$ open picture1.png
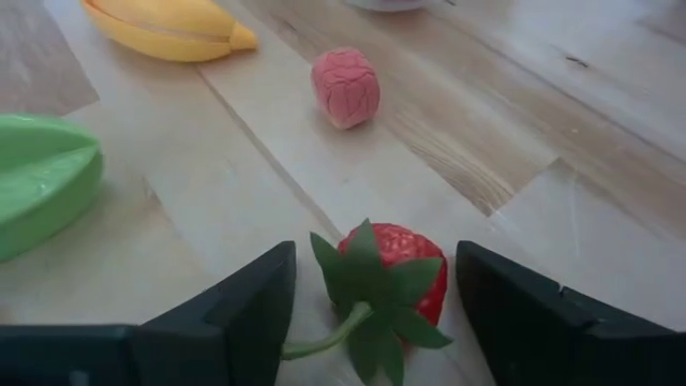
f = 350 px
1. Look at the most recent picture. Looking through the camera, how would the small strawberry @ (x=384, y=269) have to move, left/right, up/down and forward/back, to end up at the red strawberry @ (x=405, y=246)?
0.5 cm to the right, 0.5 cm up, 0.3 cm forward
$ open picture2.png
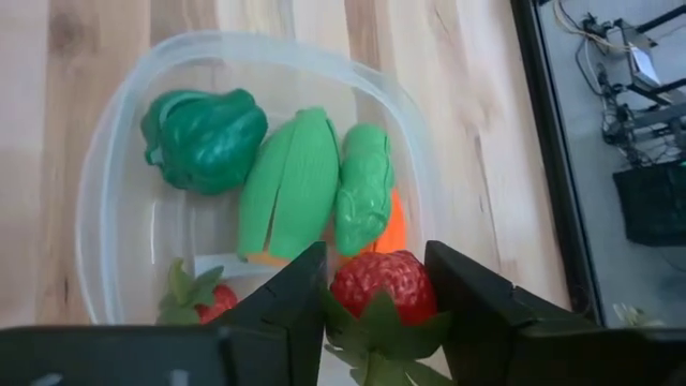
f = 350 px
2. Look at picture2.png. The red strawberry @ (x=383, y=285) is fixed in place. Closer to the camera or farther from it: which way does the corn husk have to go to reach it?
Closer
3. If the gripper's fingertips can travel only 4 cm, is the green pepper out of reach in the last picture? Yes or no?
Yes
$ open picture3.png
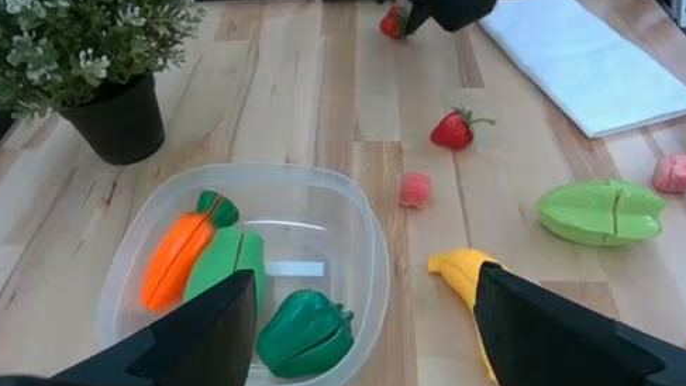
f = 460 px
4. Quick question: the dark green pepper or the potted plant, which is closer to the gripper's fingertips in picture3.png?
The dark green pepper
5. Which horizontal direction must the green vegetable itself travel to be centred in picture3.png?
Left
